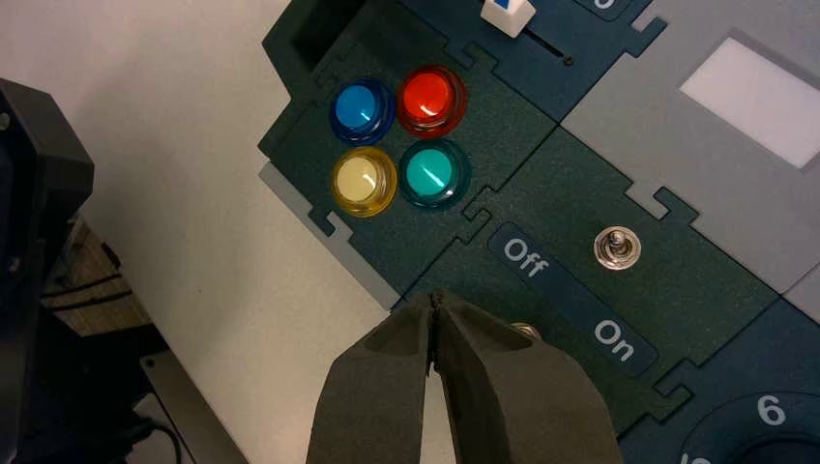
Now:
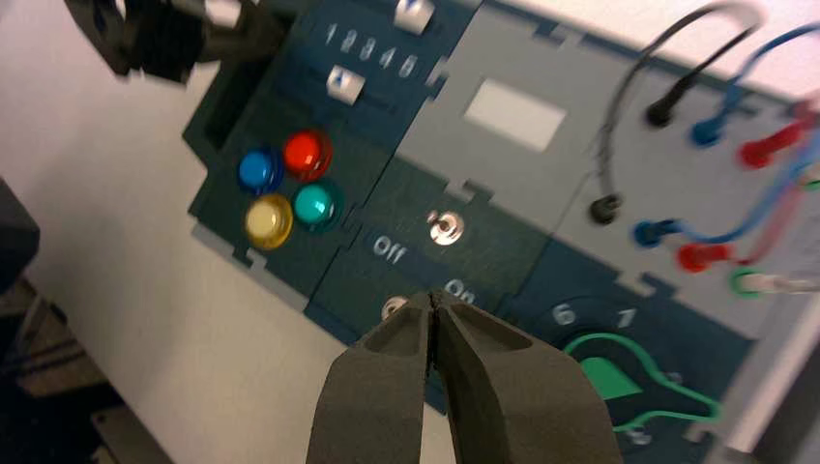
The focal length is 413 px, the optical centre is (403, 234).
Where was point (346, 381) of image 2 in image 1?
on the gripper
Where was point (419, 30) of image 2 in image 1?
out of view
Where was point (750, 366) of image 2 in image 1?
out of view
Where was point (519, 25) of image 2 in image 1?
out of view
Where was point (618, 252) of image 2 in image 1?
out of view
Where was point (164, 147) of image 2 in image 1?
[226, 51]
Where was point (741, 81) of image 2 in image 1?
out of view
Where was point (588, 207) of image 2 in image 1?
out of view
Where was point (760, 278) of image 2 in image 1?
out of view
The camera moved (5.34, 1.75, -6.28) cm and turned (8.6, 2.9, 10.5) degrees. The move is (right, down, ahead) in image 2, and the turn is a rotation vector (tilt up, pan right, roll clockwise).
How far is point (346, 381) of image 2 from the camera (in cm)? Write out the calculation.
Match in image 1: it moves with the camera, so can't triangulate
Depth by eye ≈ 7.6 cm
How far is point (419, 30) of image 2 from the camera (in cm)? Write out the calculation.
Match in image 1: out of view, so can't triangulate
Depth by eye ≈ 24.3 cm
